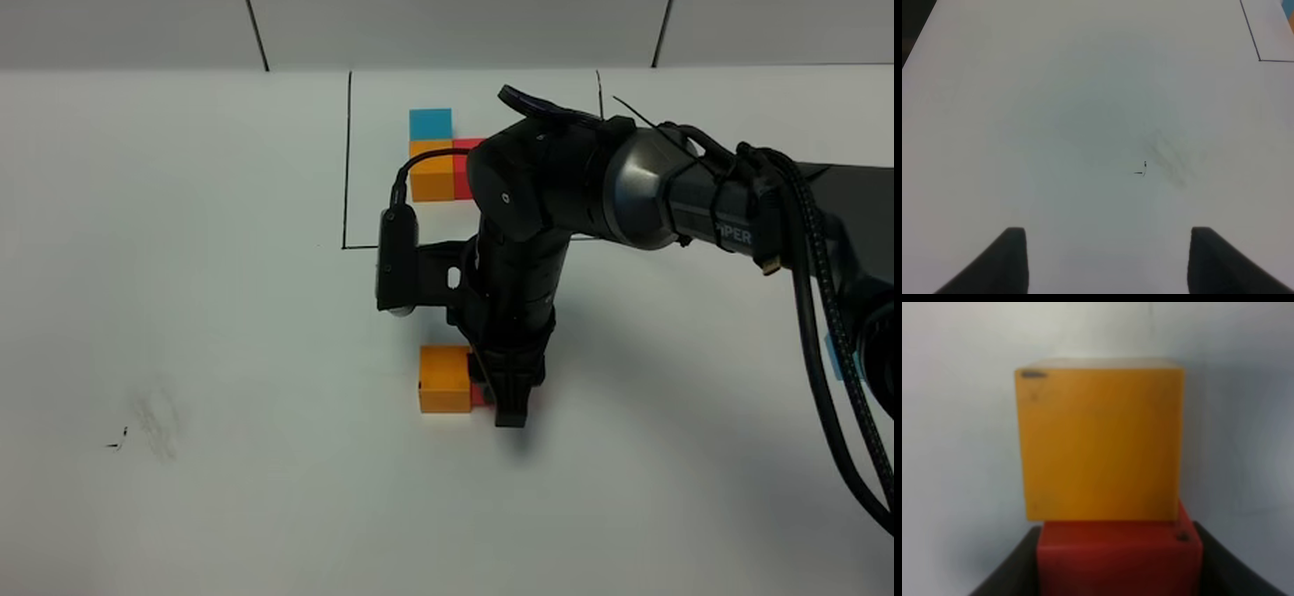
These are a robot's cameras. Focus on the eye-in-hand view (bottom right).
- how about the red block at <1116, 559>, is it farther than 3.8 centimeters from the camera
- Yes
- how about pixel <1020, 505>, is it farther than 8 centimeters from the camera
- Yes
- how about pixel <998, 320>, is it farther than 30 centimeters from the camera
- No
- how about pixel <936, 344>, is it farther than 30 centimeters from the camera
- No
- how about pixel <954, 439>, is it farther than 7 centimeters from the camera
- Yes
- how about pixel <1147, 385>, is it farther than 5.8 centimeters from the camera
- Yes
